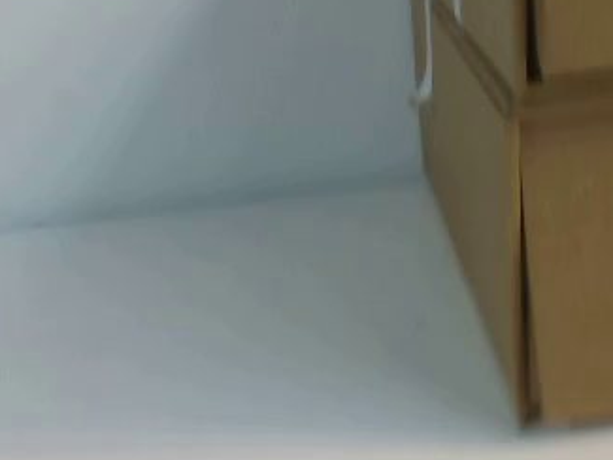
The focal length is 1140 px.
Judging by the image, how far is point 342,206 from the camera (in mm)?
725

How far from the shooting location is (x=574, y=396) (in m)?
0.441

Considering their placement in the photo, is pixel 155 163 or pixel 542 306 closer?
pixel 542 306

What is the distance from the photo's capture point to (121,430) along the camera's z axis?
500mm

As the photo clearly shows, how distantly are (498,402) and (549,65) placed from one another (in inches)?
6.32

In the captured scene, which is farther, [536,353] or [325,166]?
[325,166]

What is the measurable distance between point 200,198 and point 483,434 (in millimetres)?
348

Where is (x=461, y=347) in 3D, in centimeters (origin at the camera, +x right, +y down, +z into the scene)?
(7.3, 5.5, 53.2)

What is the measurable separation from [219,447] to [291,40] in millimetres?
325

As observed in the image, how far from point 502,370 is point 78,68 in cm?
35.9

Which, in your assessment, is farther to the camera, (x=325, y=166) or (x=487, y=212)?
(x=325, y=166)

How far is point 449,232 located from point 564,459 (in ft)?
0.738

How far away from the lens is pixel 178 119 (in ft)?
2.419

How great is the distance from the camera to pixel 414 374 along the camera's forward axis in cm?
51.4

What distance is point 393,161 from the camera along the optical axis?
76.0 cm

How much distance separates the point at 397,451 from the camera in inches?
17.96

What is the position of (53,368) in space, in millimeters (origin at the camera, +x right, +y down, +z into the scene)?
(-124, 68, 563)

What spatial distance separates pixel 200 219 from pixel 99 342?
164 millimetres

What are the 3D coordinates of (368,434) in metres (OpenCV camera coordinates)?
(0.026, 0.085, 0.471)

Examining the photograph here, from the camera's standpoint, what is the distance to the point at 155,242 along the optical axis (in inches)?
27.82

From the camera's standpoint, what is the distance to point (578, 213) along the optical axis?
412 millimetres
